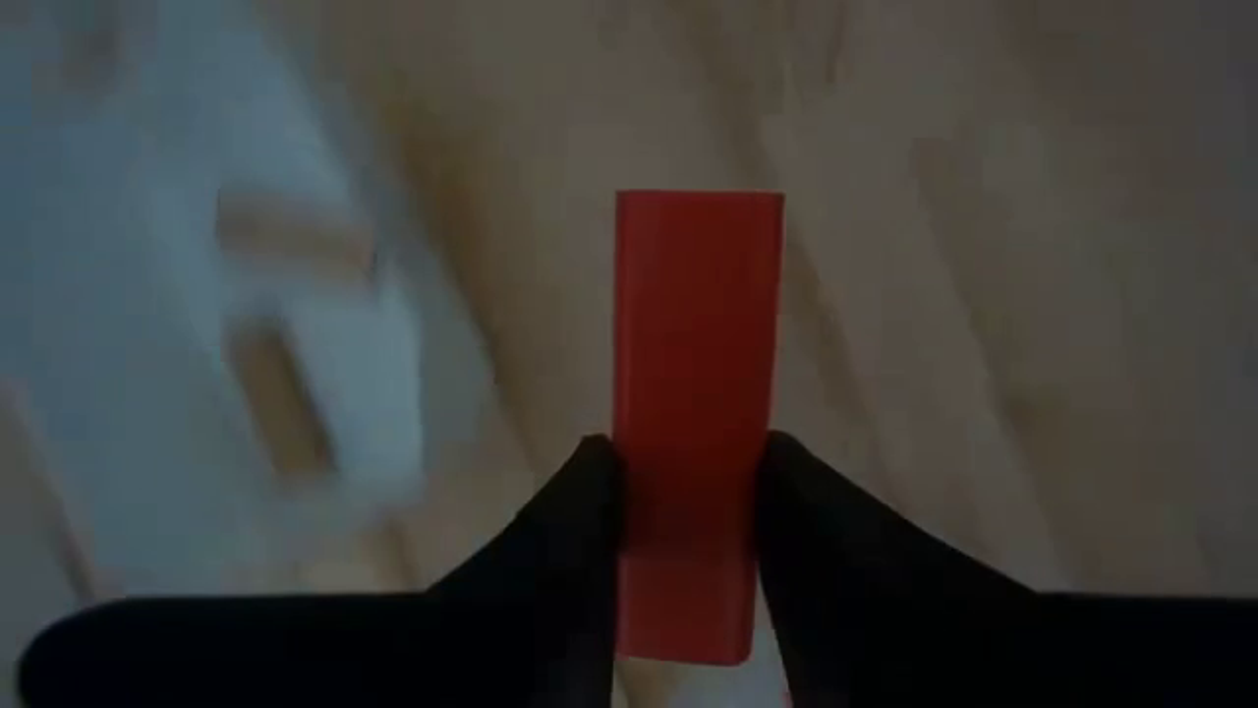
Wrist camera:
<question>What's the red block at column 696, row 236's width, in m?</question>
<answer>I'd estimate 0.022 metres.</answer>
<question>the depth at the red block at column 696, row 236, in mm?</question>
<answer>It's 89 millimetres away.</answer>
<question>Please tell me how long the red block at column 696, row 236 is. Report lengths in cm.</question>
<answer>It measures roughly 7.2 centimetres.</answer>
